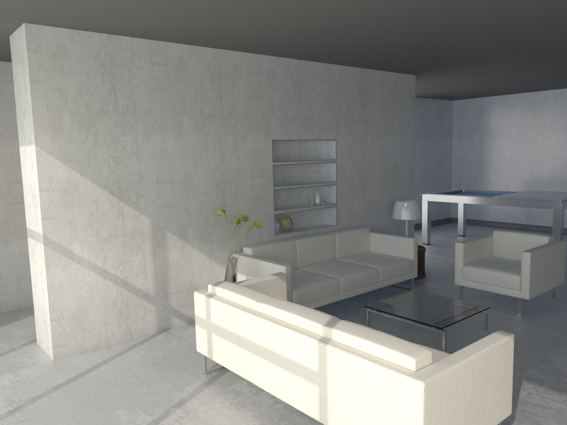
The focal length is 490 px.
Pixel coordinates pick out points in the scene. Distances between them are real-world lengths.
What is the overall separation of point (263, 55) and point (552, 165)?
6.23 m

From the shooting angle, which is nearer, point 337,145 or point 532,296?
point 532,296

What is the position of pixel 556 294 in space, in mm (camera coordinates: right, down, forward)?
(2845, 856, 5113)

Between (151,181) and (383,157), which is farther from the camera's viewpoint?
(383,157)

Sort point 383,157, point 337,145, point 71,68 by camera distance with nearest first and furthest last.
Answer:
point 71,68, point 337,145, point 383,157

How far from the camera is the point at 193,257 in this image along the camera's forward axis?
450 centimetres

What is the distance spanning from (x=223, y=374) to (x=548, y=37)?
398 centimetres

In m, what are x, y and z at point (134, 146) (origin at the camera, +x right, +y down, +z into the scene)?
(-1.23, -0.54, 4.06)

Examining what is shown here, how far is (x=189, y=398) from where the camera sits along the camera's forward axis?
10.3 ft

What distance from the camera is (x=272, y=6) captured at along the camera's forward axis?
3.23 meters

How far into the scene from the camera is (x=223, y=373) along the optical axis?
11.4 feet

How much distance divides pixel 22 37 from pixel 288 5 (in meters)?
1.94

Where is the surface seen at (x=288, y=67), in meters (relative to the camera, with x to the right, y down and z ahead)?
(0.05, -1.49, 5.04)

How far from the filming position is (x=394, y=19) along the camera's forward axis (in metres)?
3.64

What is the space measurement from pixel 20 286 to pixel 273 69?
11.3 feet

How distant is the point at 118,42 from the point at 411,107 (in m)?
3.88

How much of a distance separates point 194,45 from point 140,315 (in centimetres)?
240

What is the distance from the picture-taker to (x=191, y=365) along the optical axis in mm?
3620

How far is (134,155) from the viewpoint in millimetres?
4067

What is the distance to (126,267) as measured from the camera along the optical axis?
13.4ft

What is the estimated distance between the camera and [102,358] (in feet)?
12.4

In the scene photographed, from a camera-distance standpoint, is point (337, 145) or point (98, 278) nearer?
point (98, 278)

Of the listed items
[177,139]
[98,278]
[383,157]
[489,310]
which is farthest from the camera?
[383,157]
